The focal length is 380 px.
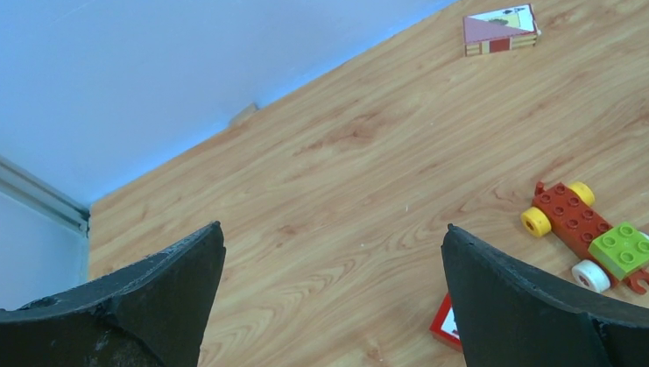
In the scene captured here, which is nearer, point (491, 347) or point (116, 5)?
point (491, 347)

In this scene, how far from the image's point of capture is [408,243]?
1.305 ft

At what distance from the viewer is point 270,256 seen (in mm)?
451

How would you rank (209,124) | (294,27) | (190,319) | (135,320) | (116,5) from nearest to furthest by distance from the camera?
(135,320), (190,319), (116,5), (294,27), (209,124)

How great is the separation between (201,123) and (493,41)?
1.484ft

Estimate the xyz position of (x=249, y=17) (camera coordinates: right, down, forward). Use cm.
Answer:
(-10.4, -23.0, 52.9)

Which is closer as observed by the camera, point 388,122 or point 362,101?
point 388,122

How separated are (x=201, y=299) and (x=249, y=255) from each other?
0.348 metres

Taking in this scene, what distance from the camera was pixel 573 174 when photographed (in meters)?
0.376

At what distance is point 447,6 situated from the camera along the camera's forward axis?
1.983 feet

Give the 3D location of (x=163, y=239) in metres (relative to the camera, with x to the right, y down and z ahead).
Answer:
(-0.223, 0.078, 0.529)

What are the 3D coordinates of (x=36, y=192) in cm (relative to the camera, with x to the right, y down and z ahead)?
(-44.2, 1.4, 59.0)

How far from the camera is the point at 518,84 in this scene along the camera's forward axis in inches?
18.33

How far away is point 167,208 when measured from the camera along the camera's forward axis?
56.3 centimetres

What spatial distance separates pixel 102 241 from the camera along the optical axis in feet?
1.875

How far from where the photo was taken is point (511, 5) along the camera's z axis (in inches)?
21.74

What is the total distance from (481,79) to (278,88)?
31.1 cm

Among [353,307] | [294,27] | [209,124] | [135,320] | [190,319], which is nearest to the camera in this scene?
[135,320]

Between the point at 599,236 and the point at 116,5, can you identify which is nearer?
the point at 599,236

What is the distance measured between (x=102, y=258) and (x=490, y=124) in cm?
55.8

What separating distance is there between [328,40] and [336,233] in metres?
0.320

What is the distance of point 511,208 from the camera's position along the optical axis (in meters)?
0.380

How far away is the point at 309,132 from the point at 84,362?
1.620 feet
